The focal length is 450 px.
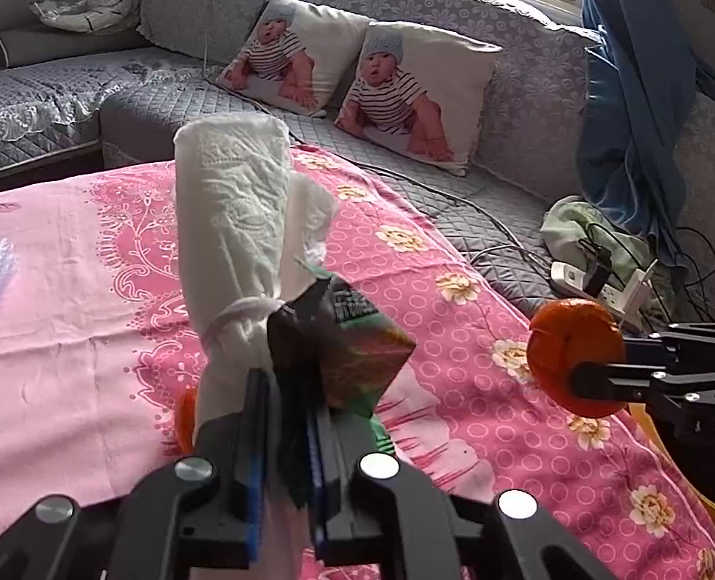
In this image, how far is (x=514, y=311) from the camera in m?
0.41

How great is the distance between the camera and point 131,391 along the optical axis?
0.823 ft

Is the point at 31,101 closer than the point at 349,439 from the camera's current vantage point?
No

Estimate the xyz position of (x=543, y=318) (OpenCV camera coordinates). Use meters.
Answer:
(0.100, 0.015, 0.226)

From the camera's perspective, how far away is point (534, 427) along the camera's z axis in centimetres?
30.2

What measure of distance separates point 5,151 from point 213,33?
3.217ft

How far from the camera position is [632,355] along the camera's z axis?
8.62 inches

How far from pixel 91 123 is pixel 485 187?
1118 mm

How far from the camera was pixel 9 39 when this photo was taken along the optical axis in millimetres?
1211

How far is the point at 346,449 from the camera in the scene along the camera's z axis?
0.09 metres

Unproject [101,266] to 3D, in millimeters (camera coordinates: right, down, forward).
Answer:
(-208, -18, 326)

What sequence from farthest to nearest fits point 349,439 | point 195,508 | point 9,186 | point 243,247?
point 9,186 > point 243,247 > point 349,439 > point 195,508

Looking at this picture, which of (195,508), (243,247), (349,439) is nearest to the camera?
(195,508)

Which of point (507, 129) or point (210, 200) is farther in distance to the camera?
point (507, 129)

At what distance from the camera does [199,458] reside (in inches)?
3.15

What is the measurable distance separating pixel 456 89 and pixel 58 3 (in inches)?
65.81

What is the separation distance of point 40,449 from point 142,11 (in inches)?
86.48

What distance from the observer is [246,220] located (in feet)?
0.46

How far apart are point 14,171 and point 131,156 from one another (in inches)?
14.10

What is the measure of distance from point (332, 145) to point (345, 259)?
0.71 metres

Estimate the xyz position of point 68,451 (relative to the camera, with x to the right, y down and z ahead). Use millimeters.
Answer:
(-161, 96, 206)

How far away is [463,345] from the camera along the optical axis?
34.9cm

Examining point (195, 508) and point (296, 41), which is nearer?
point (195, 508)
